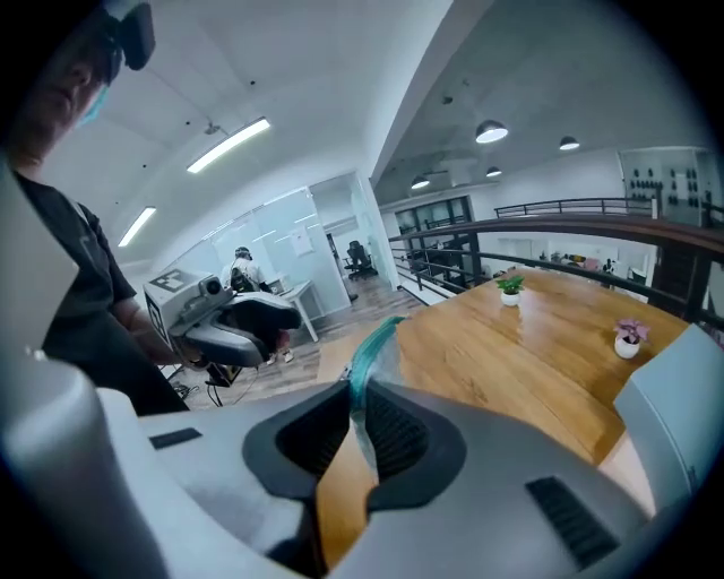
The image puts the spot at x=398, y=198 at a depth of four hundred fifty-one centimetres.
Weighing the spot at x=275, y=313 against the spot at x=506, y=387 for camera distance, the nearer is the spot at x=275, y=313.
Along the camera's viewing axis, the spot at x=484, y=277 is one hundred eleven centimetres out.
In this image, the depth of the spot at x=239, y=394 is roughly one hundred sixty-one centimetres.
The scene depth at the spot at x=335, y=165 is two hundred thirty-six centimetres.
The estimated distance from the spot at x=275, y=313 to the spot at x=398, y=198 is five hundred thirty-three centimetres.
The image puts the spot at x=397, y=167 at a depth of four hundred seventeen centimetres.
